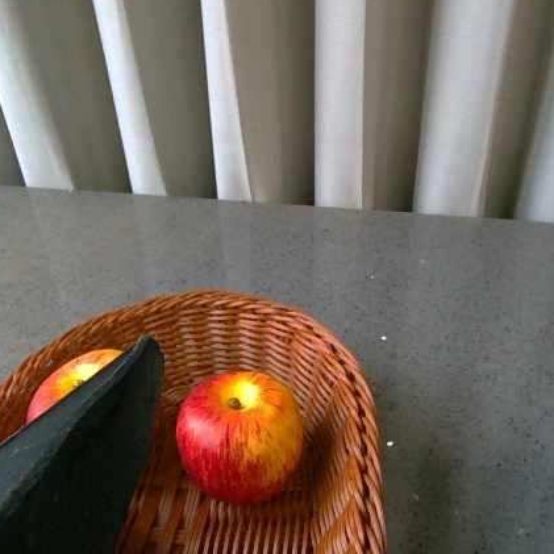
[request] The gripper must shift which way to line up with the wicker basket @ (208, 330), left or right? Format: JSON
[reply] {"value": "left"}
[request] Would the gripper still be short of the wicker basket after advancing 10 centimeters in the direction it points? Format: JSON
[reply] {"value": true}
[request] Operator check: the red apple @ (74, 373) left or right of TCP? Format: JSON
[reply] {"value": "left"}
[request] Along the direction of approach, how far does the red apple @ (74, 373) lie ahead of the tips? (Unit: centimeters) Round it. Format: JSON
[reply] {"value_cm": 17}
